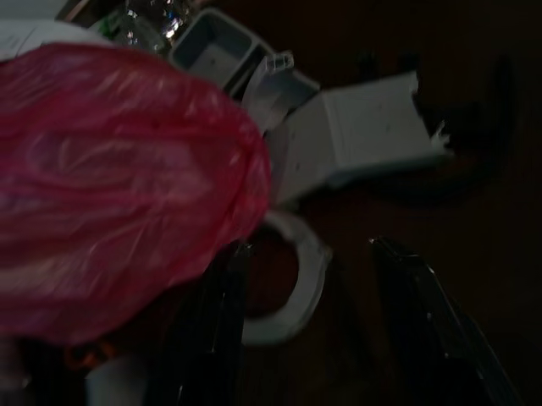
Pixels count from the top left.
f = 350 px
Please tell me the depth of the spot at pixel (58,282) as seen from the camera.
Somewhere near 13.6 centimeters.

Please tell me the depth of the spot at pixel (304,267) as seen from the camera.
Somewhere near 14.3 centimeters.

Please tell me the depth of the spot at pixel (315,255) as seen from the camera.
Somewhere near 14.3 centimeters.

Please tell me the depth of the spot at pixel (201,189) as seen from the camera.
Somewhere near 15.1 centimeters.

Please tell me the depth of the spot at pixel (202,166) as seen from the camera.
Somewhere near 15.1 centimeters.

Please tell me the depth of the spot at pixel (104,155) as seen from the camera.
Somewhere near 13.8 centimeters.

